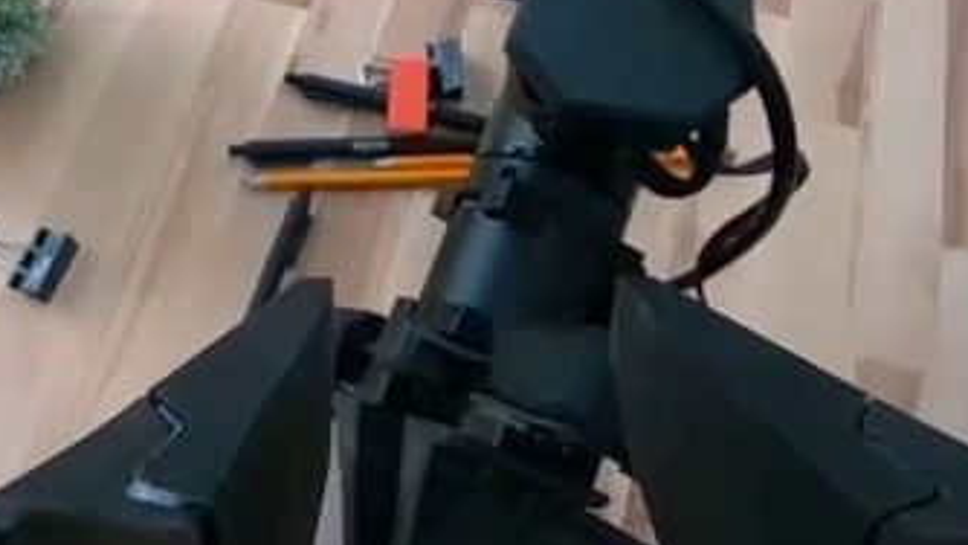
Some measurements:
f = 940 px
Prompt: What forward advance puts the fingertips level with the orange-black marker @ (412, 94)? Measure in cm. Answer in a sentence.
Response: The forward offset of the orange-black marker @ (412, 94) from the gripper's fingertips along the gripper's axis is 37.5 centimeters.

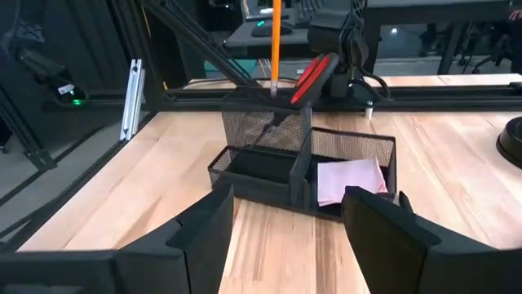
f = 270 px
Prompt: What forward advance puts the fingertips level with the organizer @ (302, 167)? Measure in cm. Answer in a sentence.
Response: The forward offset of the organizer @ (302, 167) from the gripper's fingertips along the gripper's axis is 19.6 centimeters.

